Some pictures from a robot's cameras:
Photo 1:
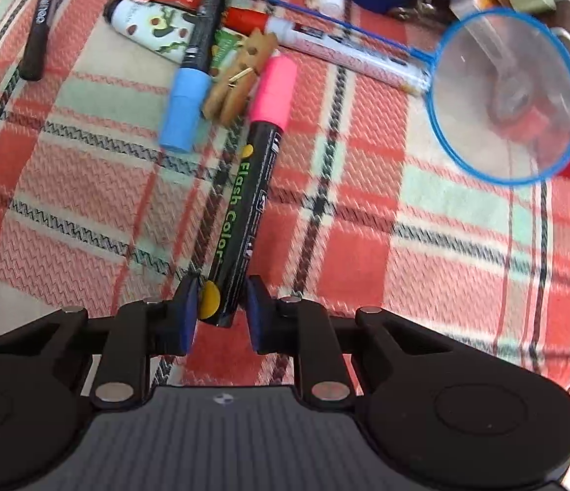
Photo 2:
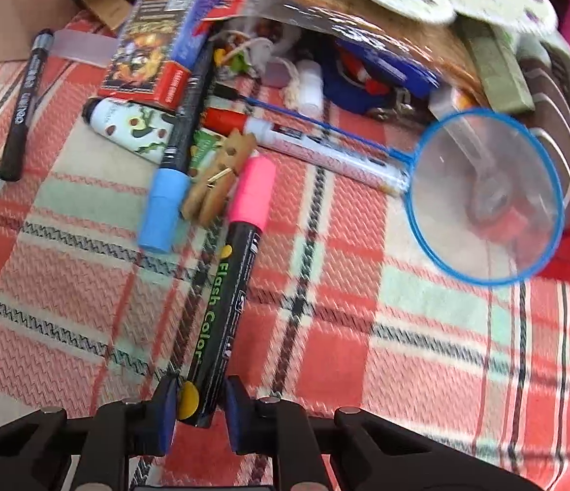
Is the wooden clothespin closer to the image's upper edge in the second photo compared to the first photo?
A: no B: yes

A

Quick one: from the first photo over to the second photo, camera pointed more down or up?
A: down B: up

B

